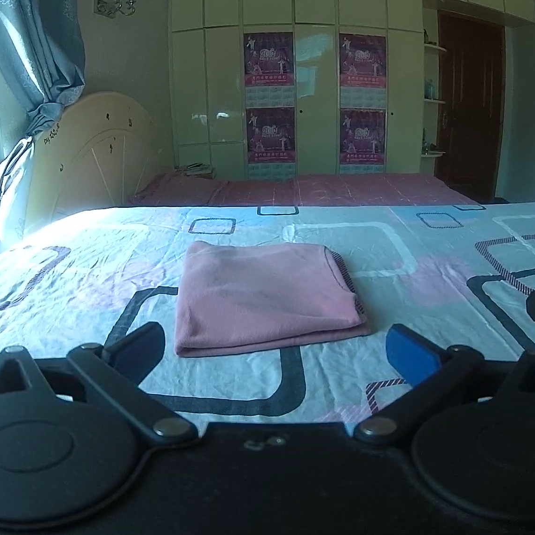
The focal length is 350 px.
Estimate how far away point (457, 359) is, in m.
0.086
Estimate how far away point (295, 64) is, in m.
2.545
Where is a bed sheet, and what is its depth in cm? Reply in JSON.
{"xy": [453, 273], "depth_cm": 58.8}
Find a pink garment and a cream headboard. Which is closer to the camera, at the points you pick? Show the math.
Pink garment: pixel (270, 296), depth ≈ 52.3 cm
Cream headboard: pixel (100, 154), depth ≈ 147.3 cm
Compare the depths: 52.3 < 147.3
Answer: pink garment
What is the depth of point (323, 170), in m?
2.943
